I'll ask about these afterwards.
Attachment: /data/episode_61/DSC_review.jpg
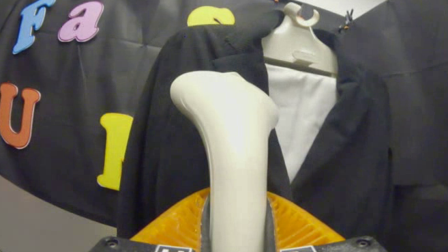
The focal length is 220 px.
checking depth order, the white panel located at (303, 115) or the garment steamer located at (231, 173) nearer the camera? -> the garment steamer
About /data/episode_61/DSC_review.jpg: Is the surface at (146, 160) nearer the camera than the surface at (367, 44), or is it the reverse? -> the surface at (146, 160)
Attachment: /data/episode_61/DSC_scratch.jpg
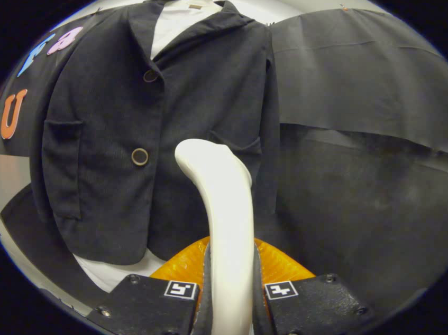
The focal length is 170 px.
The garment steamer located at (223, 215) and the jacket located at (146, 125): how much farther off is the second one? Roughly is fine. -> about 0.07m
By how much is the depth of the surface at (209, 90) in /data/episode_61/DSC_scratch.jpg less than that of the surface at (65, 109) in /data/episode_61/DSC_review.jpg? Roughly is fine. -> 0.44m
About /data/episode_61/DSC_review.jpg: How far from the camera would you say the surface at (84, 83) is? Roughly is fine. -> about 0.67m
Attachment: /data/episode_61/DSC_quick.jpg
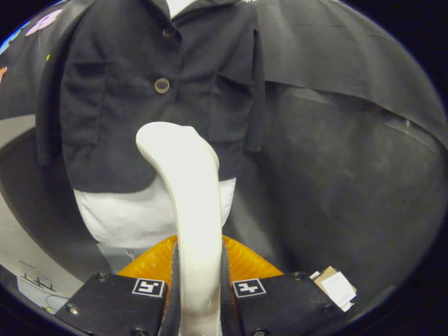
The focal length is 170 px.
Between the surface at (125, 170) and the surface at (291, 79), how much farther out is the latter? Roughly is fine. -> about 0.23m
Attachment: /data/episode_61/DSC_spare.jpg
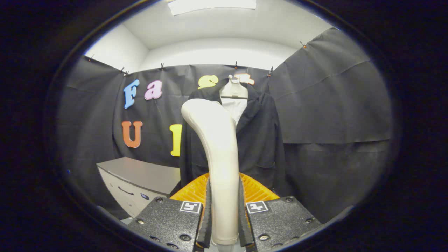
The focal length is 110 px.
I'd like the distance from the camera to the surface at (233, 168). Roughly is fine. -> about 0.11m
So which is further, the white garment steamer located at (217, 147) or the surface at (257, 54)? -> the surface at (257, 54)
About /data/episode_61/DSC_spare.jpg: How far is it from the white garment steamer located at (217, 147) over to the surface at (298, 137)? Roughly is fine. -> about 0.54m
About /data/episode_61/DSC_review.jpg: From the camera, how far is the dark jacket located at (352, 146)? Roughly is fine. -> about 0.27m
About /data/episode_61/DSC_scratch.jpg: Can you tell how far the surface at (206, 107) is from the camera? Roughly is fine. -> about 0.22m
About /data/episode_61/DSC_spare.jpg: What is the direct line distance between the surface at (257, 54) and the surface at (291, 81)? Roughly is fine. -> about 0.73m
